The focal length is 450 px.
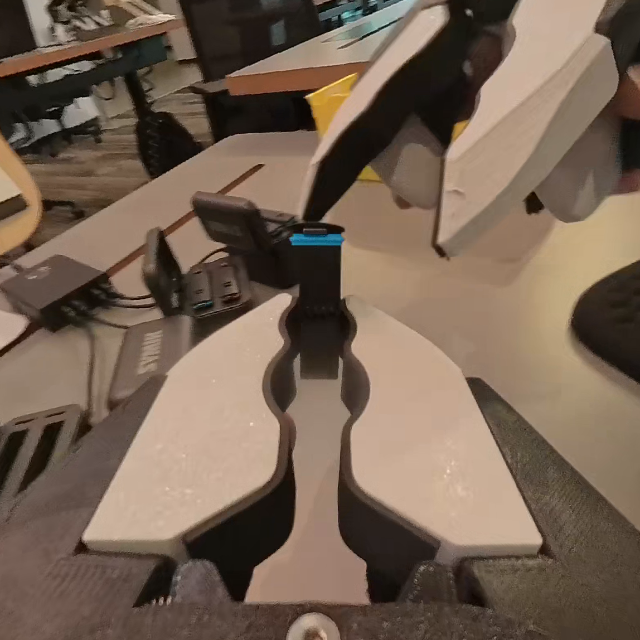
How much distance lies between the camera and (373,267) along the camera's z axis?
0.411 metres

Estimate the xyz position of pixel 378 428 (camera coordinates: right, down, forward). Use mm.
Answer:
(11, 20, 81)

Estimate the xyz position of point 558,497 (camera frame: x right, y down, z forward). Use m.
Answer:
(0.038, 0.028, 0.069)

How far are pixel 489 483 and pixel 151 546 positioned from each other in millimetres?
52

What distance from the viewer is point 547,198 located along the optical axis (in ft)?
0.419

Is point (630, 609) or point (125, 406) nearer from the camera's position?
point (630, 609)

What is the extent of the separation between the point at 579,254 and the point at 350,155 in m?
0.293

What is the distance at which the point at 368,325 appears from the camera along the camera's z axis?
0.112m

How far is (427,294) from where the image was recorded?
1.199 ft

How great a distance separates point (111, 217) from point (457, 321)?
1.681ft

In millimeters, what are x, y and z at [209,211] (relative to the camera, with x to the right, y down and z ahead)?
(-90, -89, 371)

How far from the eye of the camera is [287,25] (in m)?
1.548

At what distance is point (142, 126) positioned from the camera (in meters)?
2.366

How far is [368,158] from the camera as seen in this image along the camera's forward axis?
16.7 centimetres

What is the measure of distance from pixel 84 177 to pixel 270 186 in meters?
3.348

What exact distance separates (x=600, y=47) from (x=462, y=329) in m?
0.238

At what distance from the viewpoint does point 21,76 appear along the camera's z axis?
5.365 ft

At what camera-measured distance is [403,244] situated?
1.426 feet

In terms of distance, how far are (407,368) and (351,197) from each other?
47.6cm
